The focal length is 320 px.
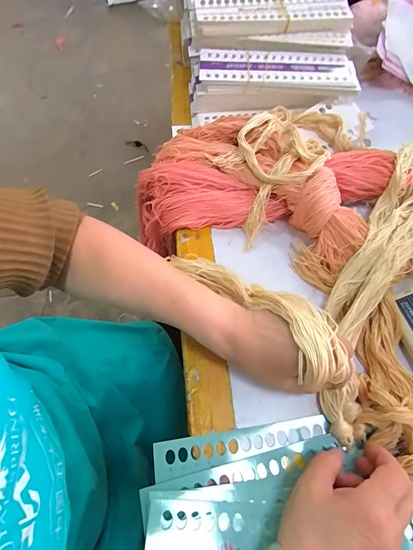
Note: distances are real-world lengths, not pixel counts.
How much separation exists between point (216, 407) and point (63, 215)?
25.2cm

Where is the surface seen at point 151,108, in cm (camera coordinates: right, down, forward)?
(-26.1, -79.2, 151.4)

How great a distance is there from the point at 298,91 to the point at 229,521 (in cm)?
57.9

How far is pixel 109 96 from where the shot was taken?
1.593 metres

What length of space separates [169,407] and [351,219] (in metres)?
0.376

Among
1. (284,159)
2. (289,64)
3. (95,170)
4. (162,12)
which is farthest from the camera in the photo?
(95,170)

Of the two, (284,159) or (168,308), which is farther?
(284,159)

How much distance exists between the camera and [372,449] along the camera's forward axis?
0.984 ft

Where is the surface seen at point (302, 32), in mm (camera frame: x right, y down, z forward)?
(161, -406, 532)

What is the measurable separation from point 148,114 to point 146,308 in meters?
1.470

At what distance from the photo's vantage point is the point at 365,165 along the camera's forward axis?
441 millimetres

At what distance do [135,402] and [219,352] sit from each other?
0.741 ft

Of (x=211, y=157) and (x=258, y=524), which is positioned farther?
(x=211, y=157)

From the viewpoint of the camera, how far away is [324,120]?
502mm

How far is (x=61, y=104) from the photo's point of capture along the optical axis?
1588 millimetres

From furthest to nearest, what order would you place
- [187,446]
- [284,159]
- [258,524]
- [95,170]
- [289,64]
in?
[95,170], [289,64], [284,159], [187,446], [258,524]

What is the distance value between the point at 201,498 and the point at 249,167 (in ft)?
1.307

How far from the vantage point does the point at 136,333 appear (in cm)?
51.8

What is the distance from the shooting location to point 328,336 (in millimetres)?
292

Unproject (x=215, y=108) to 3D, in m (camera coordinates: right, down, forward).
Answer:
(0.016, -0.282, 0.539)

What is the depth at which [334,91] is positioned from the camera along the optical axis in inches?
20.27

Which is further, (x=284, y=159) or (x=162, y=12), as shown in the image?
(x=162, y=12)

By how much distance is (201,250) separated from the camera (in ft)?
1.453
